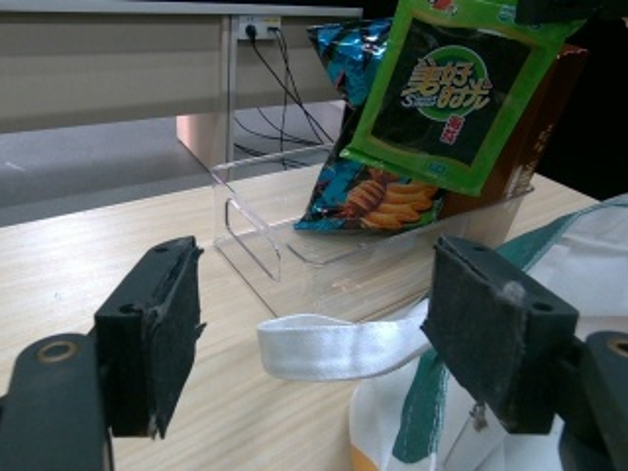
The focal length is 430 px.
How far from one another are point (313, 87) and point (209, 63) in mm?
463

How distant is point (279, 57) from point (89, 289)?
147.5 centimetres

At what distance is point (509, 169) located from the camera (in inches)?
14.28

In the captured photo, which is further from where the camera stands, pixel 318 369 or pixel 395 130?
pixel 395 130

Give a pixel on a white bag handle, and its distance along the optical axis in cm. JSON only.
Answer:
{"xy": [338, 346], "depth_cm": 18.9}

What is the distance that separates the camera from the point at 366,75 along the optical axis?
1.128 ft

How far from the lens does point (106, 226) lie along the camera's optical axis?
1.317 feet

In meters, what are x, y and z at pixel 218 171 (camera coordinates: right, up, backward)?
(-0.081, 0.054, -0.359)

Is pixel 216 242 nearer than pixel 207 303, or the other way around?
pixel 207 303

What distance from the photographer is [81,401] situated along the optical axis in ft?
0.17

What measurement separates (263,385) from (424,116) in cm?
22.5

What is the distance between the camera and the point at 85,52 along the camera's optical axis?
4.107ft

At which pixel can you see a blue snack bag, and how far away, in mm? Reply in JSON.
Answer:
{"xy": [352, 185], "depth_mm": 390}

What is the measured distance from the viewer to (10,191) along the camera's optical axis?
154.3 centimetres

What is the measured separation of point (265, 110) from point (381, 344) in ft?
6.96

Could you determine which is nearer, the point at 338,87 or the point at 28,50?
the point at 338,87

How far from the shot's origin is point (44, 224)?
1.276 ft

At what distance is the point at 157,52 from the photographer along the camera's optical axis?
4.524 ft

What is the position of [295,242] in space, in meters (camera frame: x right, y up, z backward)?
(-0.019, -0.007, -0.420)
